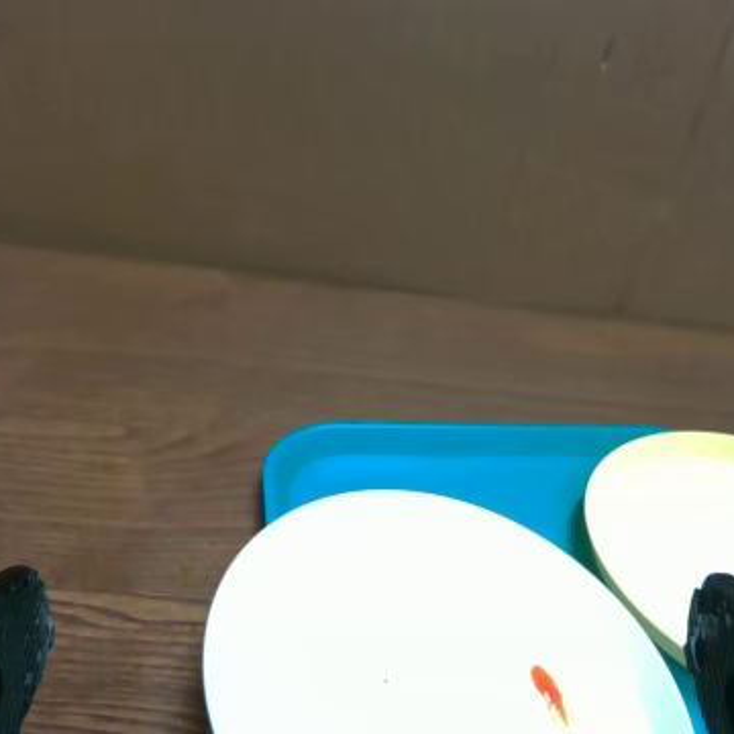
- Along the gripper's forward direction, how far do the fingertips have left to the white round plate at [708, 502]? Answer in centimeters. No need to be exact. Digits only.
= 23
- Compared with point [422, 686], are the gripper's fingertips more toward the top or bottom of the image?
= top
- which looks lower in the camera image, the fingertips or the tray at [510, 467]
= the fingertips
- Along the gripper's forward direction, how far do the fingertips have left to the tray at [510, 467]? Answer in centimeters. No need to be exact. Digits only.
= 26
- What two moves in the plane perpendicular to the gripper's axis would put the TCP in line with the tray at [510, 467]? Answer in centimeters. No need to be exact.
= right: 9, then down: 16
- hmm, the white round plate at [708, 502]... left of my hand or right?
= right
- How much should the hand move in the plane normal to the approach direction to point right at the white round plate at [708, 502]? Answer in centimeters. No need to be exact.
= right: 19, then down: 16
